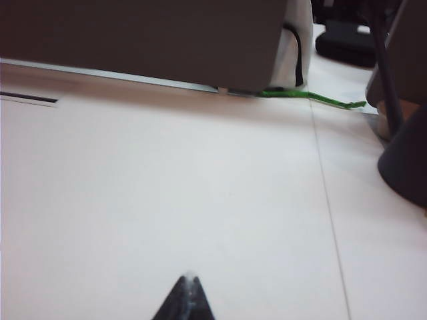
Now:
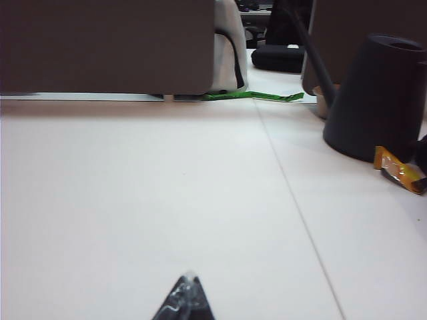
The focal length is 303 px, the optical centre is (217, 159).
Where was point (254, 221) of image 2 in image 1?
[292, 263]
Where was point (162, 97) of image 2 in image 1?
[216, 88]
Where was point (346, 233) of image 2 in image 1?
[381, 295]
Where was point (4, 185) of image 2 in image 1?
[69, 181]
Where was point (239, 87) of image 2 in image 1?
[297, 85]
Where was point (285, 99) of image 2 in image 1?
[345, 105]
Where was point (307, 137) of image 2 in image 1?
[360, 161]
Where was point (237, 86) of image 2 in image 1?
[295, 84]
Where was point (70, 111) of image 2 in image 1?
[128, 96]
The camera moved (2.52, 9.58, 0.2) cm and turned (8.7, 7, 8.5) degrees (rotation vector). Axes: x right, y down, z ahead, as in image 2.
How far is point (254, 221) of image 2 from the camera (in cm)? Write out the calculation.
Match in image 1: (292, 263)
Lens distortion: small
Corrected for the turn = (292, 263) rotated by (-8.7, -7, -8.5) degrees = (276, 304)
Shift in y = 304 - 221 = 83 px
Pixels from centre = 304 - 159 = 145 px
Depth = (focal length * move down - pixels from centre * move ahead) / shift = (303 * 9.58 - 145 * 0.2) / 83 = (2902.74 - 29) / 83 = 2873.74 / 83 = 34.6 cm
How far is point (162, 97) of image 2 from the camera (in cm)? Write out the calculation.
Match in image 1: (216, 88)
Lens distortion: small
Corrected for the turn = (216, 88) rotated by (-8.7, -7, -8.5) degrees = (172, 138)
Shift in y = 138 - 97 = 41 px
Pixels from centre = 138 - 159 = -21 px
Depth = (focal length * move down - pixels from centre * move ahead) / shift = (303 * 9.58 - (-21) * 0.2) / 41 = (2902.74 - (-4.2)) / 41 = 2906.94 / 41 = 70.9 cm
